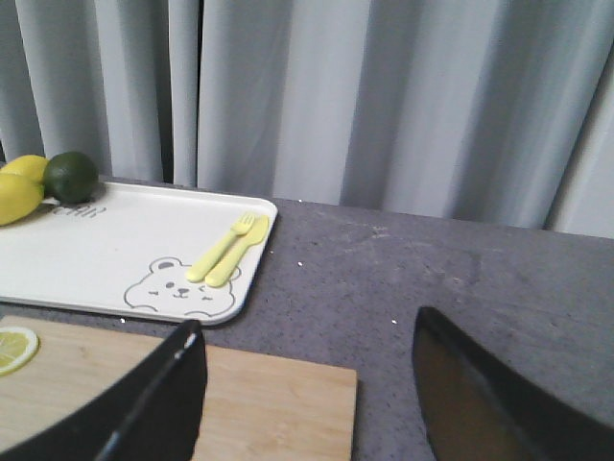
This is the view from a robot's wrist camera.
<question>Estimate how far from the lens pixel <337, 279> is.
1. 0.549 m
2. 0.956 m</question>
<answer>1.</answer>
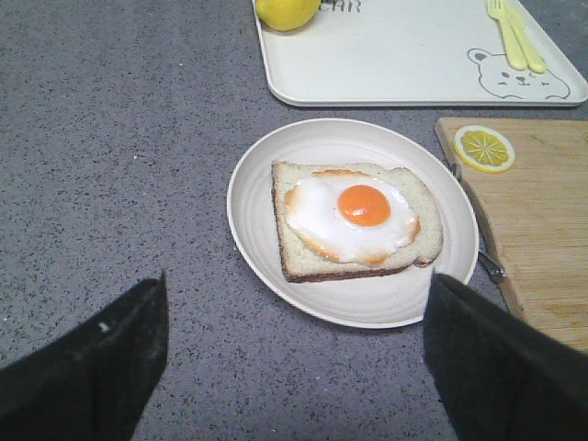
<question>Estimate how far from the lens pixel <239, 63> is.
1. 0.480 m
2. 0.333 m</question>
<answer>1.</answer>
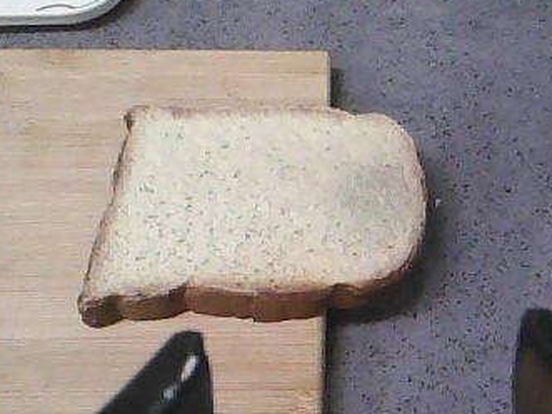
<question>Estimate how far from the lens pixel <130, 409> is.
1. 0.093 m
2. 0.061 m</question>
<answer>1.</answer>
